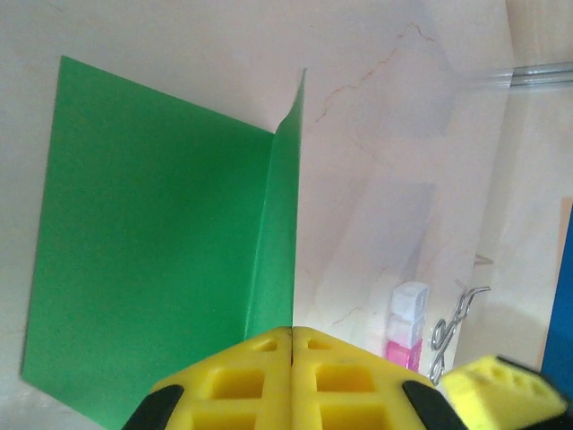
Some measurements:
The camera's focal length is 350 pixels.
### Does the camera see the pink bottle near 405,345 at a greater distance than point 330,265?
yes

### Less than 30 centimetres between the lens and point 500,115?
no

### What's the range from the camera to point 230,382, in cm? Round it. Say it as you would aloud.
seven centimetres

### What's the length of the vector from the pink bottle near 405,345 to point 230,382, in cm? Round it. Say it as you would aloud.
thirty-one centimetres

